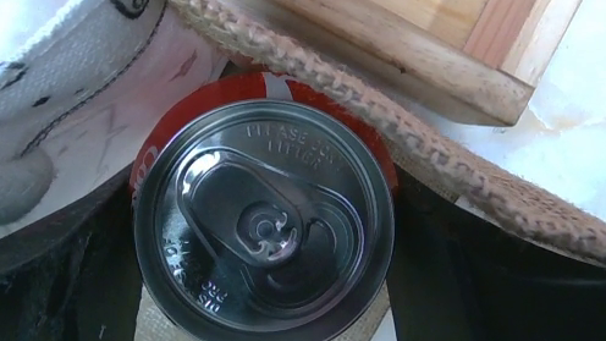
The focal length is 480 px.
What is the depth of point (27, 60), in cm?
8.6
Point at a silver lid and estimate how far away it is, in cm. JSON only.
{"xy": [263, 225], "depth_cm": 10.1}
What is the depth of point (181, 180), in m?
0.102
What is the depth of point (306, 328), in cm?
10.2
